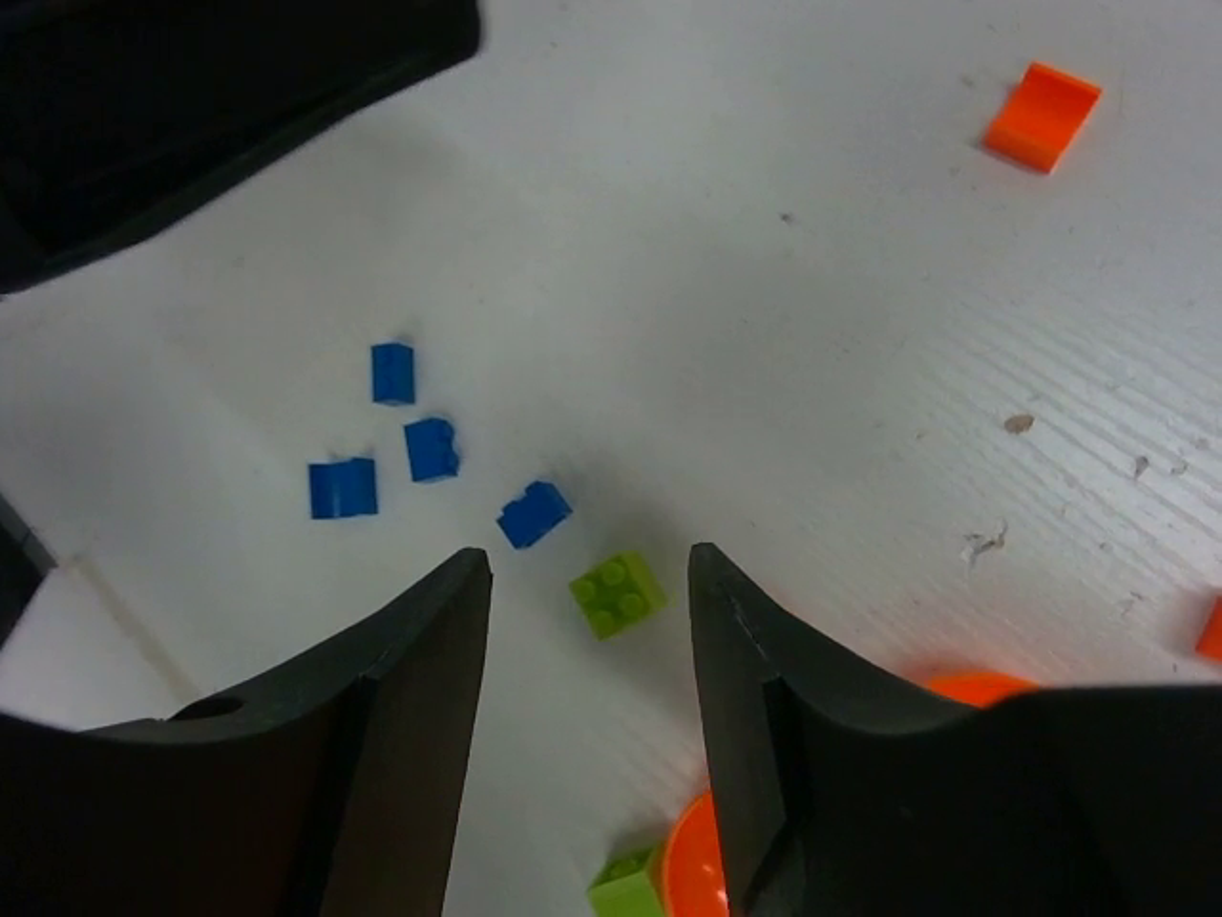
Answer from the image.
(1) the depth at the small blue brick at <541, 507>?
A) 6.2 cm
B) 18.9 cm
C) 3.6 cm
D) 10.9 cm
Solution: B)
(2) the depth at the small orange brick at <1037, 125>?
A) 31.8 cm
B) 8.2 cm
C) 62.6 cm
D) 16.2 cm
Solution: D)
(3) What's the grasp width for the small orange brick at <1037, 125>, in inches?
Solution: 0.6 in
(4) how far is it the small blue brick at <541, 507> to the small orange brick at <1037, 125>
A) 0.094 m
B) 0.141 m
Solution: B)
